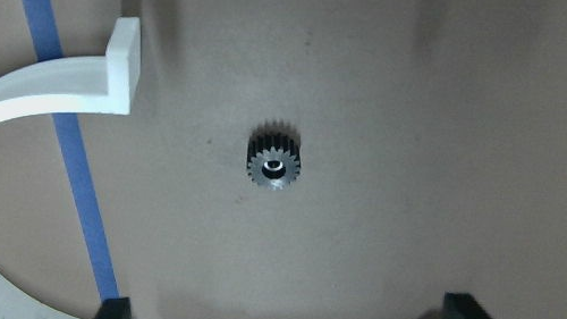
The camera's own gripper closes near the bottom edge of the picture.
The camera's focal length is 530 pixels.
To line the gripper up with the small dark toothed gear at [274, 158] in its own frame, it must move 3.8 centimeters up.
Measured along the approach axis, the fingertips are short of the small dark toothed gear at [274, 158] by 4.8 centimeters.
